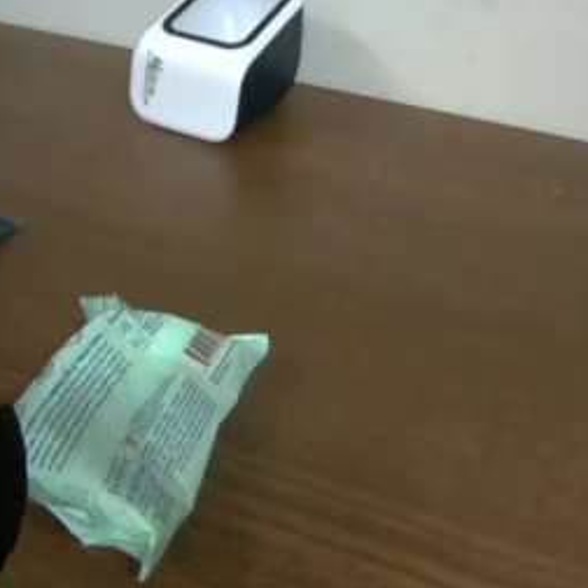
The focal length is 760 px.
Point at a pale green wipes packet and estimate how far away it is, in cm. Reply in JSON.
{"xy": [131, 397], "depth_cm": 27.6}
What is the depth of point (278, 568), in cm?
26.4
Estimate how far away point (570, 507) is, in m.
0.299
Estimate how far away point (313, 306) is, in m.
0.392
